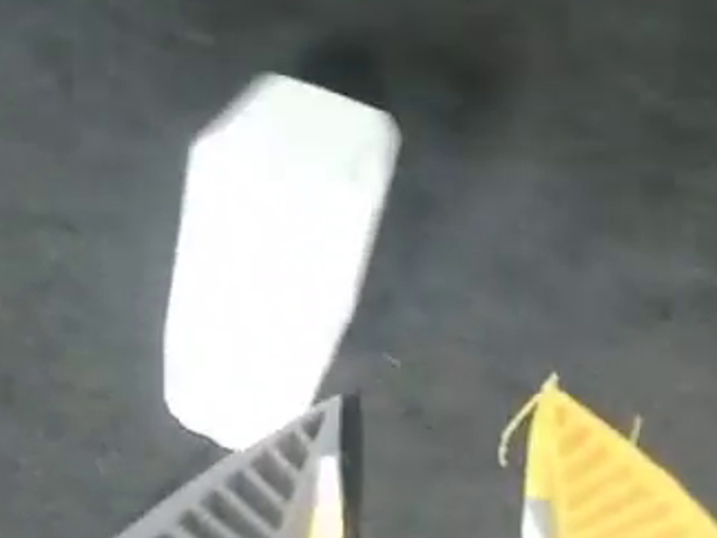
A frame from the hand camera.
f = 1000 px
- Check whether the distance from the camera to the blurred white block seen at (275, 275) is below 8 centimeters. Return a boolean.
- false
- Give me the direct distance from the spot at (622, 224) to the blurred white block seen at (275, 275). Reply in plain English.
- Straight-line distance, the spot at (622, 224) to the blurred white block seen at (275, 275): 5.6 centimeters.
- the depth at the spot at (614, 76)? Reply in plain English.
- The estimated depth of the spot at (614, 76) from the camera is 15.2 centimeters.
- Next, the distance between the spot at (549, 342) and the spot at (678, 131). Reply in plain English.
- A straight line from the spot at (549, 342) to the spot at (678, 131) would be 4.2 centimeters long.
- Say how far the spot at (614, 76) is from the spot at (352, 257). Reply in plain English.
- The segment joining the spot at (614, 76) and the spot at (352, 257) has a length of 4.9 centimeters.
- how far between the spot at (131, 52) and the spot at (286, 69)
Reply in plain English.
- The direct distance between the spot at (131, 52) and the spot at (286, 69) works out to 2.5 centimeters.
- Give me the range from the camera to the spot at (549, 342). Reply in plain English.
- The spot at (549, 342) appears at a camera distance of 17.2 centimeters.
